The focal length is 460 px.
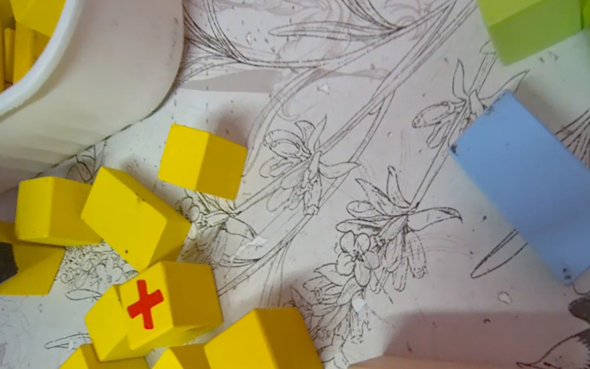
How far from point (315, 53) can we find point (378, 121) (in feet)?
0.158

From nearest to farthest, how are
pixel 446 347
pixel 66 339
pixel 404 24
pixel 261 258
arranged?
pixel 446 347, pixel 404 24, pixel 261 258, pixel 66 339

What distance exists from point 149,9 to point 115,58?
0.093 ft

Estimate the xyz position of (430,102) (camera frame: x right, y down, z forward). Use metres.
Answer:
(0.056, -0.031, 0.186)

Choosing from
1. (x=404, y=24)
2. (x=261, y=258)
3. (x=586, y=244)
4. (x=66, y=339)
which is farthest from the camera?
(x=66, y=339)

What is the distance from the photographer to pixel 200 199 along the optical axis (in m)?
0.251

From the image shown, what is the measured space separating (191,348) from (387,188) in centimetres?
10.5

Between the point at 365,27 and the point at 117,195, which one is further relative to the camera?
the point at 117,195

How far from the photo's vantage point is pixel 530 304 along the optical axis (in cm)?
14.7

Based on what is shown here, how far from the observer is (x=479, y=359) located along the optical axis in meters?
0.154

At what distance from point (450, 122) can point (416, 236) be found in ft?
0.144

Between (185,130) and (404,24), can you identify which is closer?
(404,24)

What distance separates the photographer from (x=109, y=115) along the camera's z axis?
0.267 m

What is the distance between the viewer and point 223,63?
0.851 feet

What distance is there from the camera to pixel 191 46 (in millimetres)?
276

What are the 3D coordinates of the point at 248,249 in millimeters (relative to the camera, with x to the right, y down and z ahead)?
(-20, 30, 227)

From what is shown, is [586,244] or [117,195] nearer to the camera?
[586,244]

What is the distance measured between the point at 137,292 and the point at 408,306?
12.1cm

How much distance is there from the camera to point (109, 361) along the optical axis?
23.7cm

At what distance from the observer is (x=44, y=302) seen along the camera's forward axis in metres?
0.311

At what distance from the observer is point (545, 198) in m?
0.139

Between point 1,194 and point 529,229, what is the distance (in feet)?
1.132

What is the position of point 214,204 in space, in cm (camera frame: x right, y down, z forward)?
(-3.8, 1.0, 24.5)
